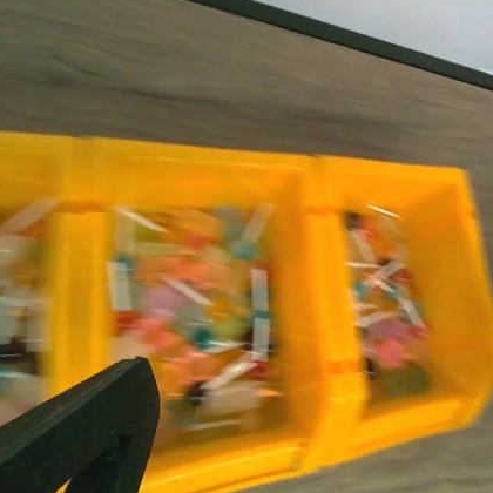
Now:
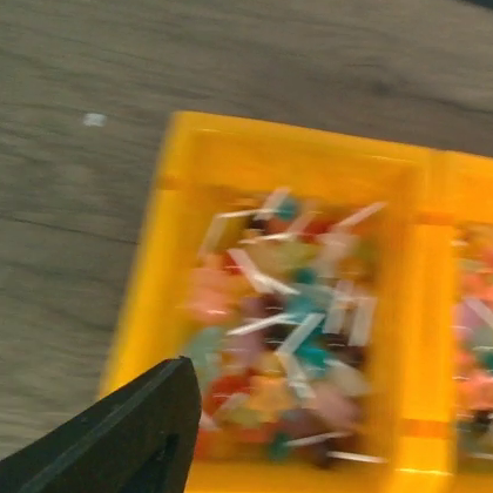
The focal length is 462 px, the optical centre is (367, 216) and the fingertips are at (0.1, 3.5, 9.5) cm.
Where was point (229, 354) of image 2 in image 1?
out of view
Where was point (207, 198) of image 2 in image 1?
out of view
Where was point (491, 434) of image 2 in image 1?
[205, 405]
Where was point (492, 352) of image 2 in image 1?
[200, 328]
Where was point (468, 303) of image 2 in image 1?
[173, 285]
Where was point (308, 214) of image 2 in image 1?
out of view
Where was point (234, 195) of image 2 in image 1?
out of view
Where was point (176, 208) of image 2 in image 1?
out of view
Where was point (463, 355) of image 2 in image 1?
[170, 336]
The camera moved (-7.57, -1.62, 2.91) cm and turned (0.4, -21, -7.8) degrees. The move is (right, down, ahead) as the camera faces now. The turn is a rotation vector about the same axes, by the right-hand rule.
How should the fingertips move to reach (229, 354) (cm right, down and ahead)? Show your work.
In image 1: out of view, so can't triangulate
Depth by eye ≈ 23.4 cm
Right of the camera = (x − centre x) × depth / focal length = (229 − 367) × 23.4 / 462 = -7.0 cm
Down from the camera = (y − centre y) × depth / focal length = (354 − 216) × 23.4 / 462 = 7.0 cm
Offset = (right, down, depth) − fingertips = (-7.0, 7.0, 23.4) − (0.1, 3.5, 9.5) = (-7.1, 3.5, 13.9) cm
Between the fingers? no
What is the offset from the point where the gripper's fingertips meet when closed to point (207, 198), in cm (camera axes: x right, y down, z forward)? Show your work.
In image 1: out of view, so can't triangulate
Depth by eye ≈ 24.3 cm
Right of the camera = (x − centre x) × depth / focal length = (207 − 367) × 24.3 / 462 = -8.4 cm
Down from the camera = (y − centre y) × depth / focal length = (198 − 216) × 24.3 / 462 = -0.9 cm
Offset = (right, down, depth) − fingertips = (-8.4, -0.9, 24.3) − (0.1, 3.5, 9.5) = (-8.5, -4.4, 14.8) cm
Between the fingers? no
